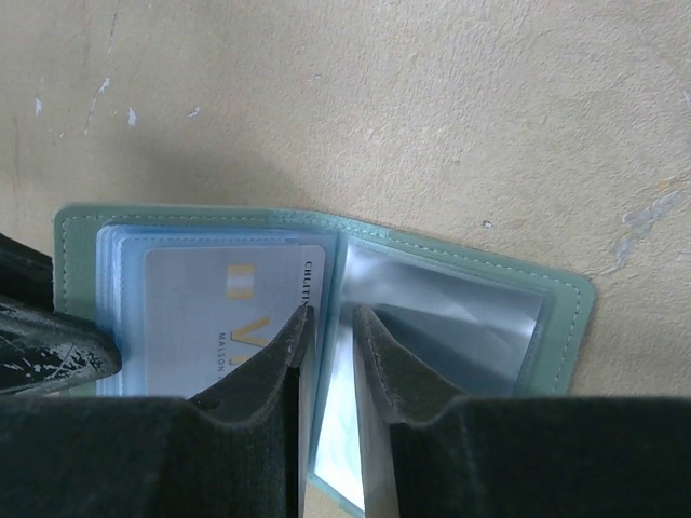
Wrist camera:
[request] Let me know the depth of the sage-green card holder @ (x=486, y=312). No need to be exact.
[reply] 5 inches
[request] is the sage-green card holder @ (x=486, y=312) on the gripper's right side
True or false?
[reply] true
